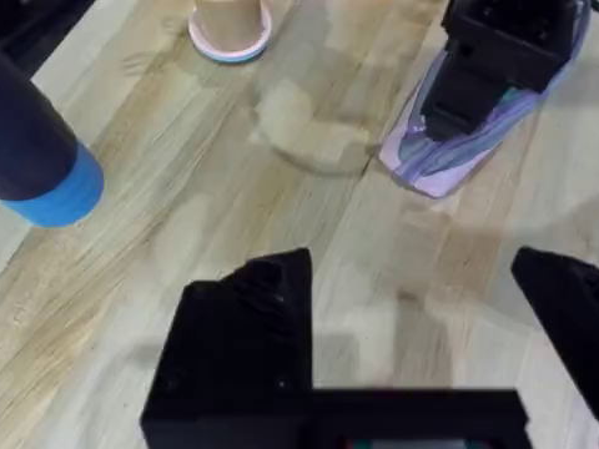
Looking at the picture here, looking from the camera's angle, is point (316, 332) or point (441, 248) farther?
point (441, 248)

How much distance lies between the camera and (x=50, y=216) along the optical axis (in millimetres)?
370

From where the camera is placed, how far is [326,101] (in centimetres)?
43.8

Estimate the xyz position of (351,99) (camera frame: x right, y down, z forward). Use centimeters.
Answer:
(5.0, -12.2, 44.1)

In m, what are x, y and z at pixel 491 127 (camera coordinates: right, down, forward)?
(0.154, -0.078, 0.362)

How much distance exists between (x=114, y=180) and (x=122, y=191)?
13 mm

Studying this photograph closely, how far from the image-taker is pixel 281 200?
1.319 feet

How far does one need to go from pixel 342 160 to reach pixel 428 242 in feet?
0.352

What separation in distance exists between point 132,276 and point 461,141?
0.287 metres

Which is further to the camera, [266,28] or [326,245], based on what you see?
[266,28]

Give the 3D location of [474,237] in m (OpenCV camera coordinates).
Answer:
(0.156, 0.012, 0.400)

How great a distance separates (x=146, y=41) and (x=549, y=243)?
425 mm

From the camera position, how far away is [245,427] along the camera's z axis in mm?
124

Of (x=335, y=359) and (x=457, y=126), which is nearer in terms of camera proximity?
(x=457, y=126)

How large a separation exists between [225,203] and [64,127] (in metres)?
0.135

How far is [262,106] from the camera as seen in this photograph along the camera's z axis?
17.05 inches

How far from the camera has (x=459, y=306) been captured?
37.9 cm

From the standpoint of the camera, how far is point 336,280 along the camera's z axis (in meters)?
0.380

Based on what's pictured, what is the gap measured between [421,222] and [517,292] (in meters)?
0.100

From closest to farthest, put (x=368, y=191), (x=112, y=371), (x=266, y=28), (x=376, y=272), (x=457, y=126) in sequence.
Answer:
1. (x=457, y=126)
2. (x=112, y=371)
3. (x=376, y=272)
4. (x=368, y=191)
5. (x=266, y=28)

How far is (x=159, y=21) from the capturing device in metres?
0.460

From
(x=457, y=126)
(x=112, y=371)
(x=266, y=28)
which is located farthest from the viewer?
(x=266, y=28)

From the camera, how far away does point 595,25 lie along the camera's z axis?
49.1cm
